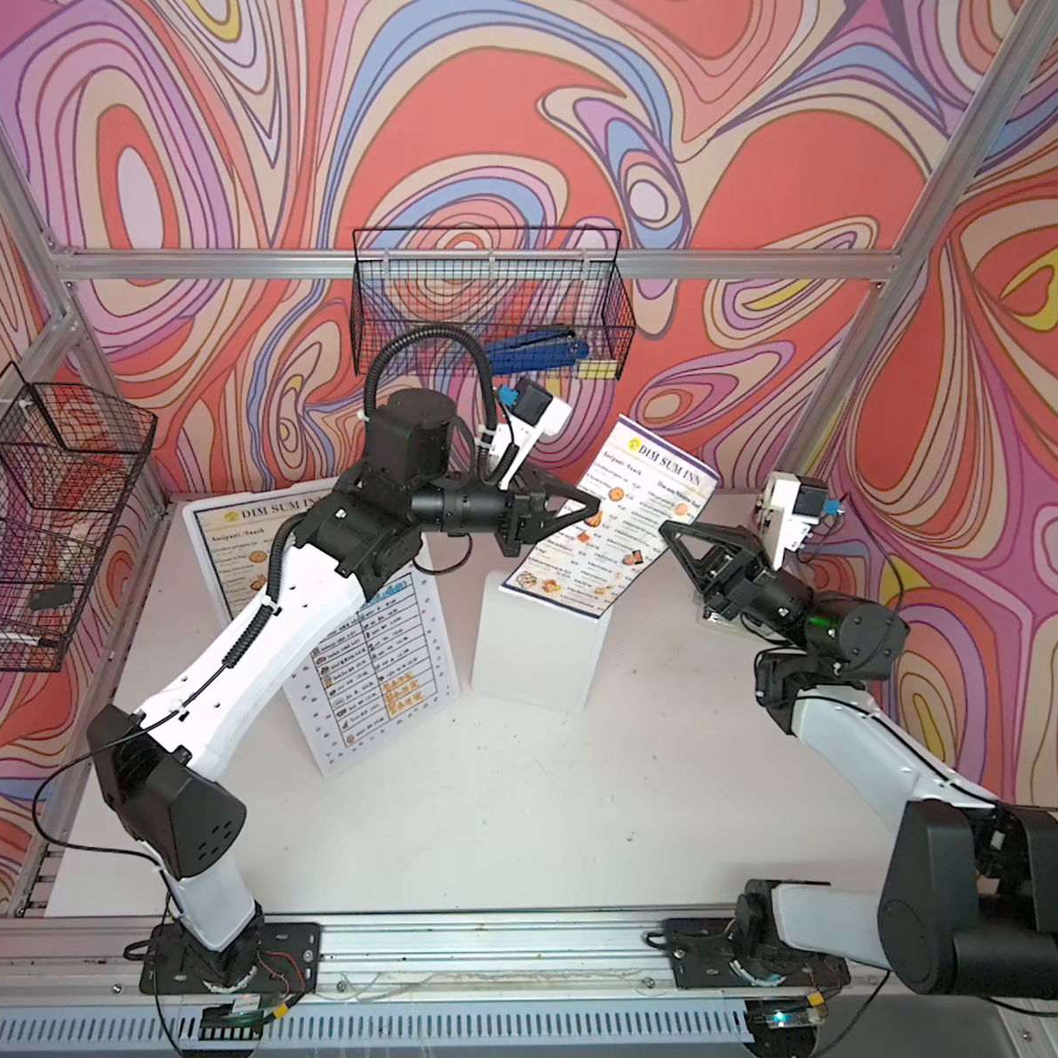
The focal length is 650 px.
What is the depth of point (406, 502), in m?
0.532
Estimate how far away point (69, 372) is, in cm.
99.0
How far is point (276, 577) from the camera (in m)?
0.488
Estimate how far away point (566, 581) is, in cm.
67.3
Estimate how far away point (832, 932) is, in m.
0.565
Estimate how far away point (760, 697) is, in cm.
66.8
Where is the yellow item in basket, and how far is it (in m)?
(590, 368), 0.855 m
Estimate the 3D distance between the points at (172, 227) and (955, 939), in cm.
110.0
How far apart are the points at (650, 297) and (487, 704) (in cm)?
66.1
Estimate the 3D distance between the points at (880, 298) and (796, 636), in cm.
61.6
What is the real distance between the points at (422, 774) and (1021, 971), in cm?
63.7
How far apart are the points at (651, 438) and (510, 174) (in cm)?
48.3
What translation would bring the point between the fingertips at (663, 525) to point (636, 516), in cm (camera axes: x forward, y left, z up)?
-1.9, 3.4, 0.8
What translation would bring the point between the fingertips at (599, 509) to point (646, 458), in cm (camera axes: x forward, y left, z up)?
0.0, -4.4, 4.9
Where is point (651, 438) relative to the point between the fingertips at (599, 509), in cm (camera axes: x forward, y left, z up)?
-0.6, -4.6, 6.6
